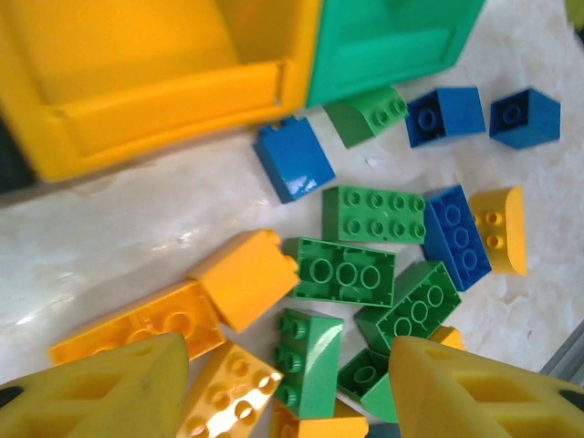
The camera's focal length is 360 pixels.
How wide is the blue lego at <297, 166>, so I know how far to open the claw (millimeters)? 33 mm
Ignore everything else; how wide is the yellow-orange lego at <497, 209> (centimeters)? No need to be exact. 3 cm
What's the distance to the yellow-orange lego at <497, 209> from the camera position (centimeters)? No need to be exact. 25 cm
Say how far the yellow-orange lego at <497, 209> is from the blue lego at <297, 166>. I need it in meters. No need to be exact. 0.15 m
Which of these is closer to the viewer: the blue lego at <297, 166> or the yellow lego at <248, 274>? The yellow lego
